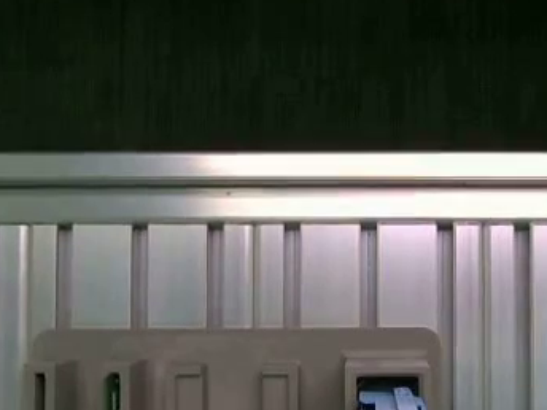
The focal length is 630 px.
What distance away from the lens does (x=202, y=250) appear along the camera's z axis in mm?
331

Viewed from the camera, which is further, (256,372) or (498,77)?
(498,77)

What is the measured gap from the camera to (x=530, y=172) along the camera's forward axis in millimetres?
311

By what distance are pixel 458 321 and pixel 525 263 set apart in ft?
0.152

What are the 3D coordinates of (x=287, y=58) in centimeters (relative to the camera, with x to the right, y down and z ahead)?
(2.8, -26.1, 116.2)

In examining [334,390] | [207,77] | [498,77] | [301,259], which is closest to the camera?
[334,390]

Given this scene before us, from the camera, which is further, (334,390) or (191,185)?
(191,185)

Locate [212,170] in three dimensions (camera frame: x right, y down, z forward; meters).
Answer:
(-0.030, -0.017, 0.334)

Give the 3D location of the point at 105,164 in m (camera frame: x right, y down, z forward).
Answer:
(-0.085, -0.020, 0.342)

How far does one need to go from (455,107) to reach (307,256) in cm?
86.5

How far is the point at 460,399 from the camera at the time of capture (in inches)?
11.99

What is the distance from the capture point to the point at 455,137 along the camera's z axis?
1.100m

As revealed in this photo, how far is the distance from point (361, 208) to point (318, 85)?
85.4cm

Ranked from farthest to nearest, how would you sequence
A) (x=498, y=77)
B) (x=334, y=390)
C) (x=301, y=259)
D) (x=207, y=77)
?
(x=207, y=77)
(x=498, y=77)
(x=301, y=259)
(x=334, y=390)

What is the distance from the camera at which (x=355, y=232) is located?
0.321 meters

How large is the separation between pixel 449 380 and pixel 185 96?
3.122ft

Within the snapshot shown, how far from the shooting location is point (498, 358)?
30.4 cm

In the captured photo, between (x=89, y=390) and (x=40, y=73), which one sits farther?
(x=40, y=73)

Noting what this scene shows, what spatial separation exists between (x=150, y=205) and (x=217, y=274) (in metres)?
0.049

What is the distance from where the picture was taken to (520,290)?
1.012ft

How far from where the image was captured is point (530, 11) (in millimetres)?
1106

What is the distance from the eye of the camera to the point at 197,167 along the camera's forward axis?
0.335 m

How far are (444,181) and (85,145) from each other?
982mm
